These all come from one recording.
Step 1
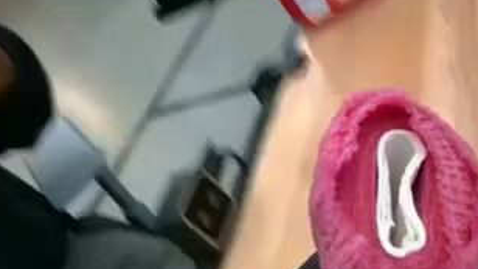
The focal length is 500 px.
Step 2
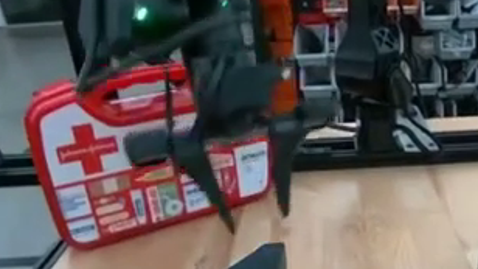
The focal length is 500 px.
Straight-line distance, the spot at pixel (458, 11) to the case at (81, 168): 1.993 m.
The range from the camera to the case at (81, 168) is 0.536 m.
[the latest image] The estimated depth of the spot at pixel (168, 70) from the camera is 0.541 m.
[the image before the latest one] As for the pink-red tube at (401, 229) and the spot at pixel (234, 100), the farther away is the spot at pixel (234, 100).
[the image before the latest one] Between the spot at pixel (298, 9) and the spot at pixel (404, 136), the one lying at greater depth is the spot at pixel (298, 9).
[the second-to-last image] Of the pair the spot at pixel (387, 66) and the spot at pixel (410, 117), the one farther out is the spot at pixel (387, 66).
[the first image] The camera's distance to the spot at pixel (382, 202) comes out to 0.072 m.
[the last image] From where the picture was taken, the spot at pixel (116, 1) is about 0.392 m away.
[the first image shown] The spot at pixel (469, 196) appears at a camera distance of 0.072 m.
